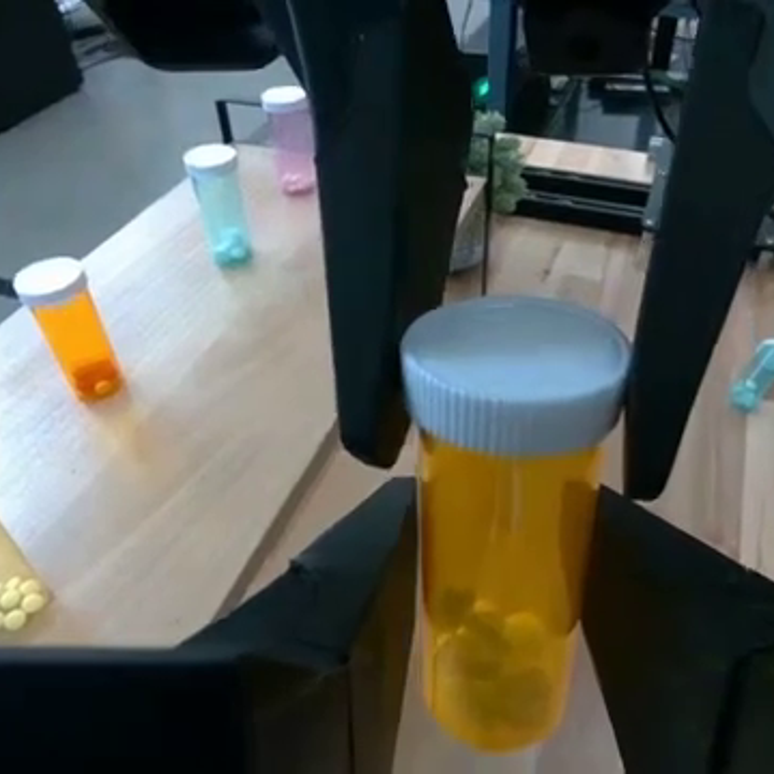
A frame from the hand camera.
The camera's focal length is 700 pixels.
(1) For a two-finger grasp, how wide is the orange-yellow medicine bottle at [52, 280]? (in centimetres) Tell me briefly.
Solution: 2.3 centimetres
(2) How much is the distance from the white cap at [514, 362] to the orange-yellow medicine bottle at [52, 280]? (in centimetres) Tell me briefly.
Solution: Close to 25.7 centimetres.
(3) Before I go further, how long is the orange-yellow medicine bottle at [52, 280]? (in centimetres) Answer in a sentence.
Solution: It's 6.2 centimetres long.
(4) Hey, how wide's the white cap at [514, 362]? (in centimetres) Tell me briefly.
Solution: Something like 2.7 centimetres.
